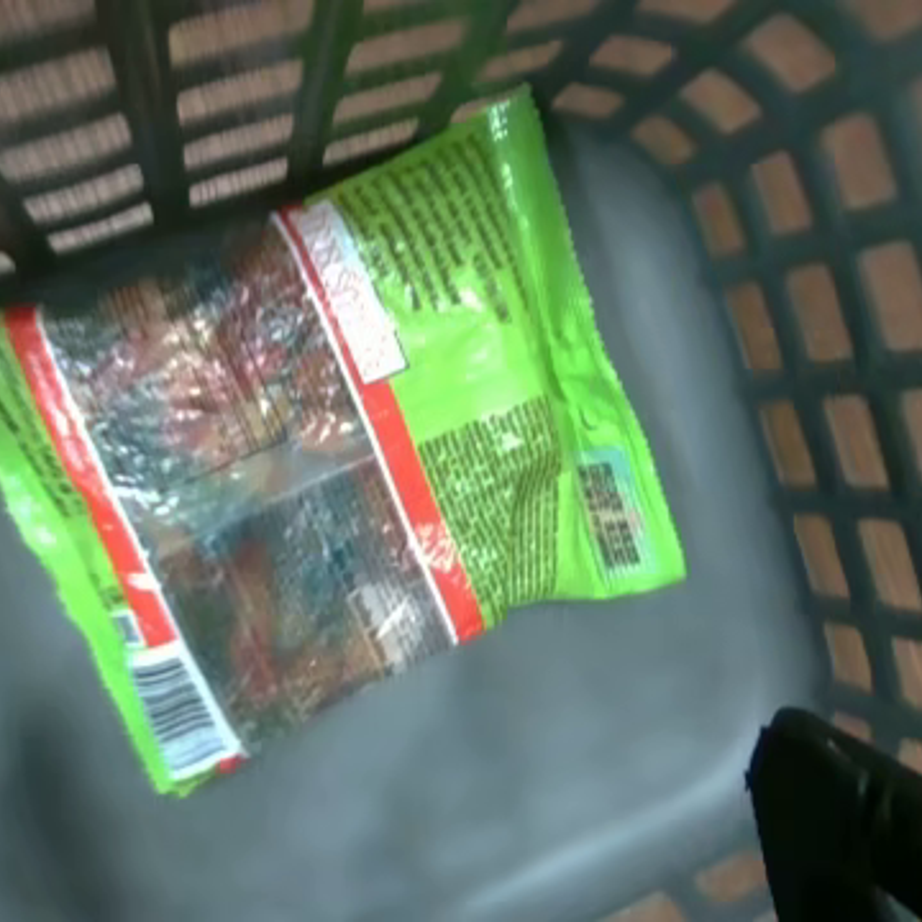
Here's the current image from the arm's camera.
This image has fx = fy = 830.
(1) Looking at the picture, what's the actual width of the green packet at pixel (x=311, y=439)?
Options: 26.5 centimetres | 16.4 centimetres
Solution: 16.4 centimetres
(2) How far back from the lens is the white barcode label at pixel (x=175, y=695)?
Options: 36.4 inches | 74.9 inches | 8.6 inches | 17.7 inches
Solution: 8.6 inches
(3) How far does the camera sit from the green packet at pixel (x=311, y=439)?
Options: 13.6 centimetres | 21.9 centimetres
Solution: 21.9 centimetres
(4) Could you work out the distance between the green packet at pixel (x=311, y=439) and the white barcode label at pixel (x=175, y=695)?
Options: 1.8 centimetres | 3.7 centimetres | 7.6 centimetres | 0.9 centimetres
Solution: 7.6 centimetres
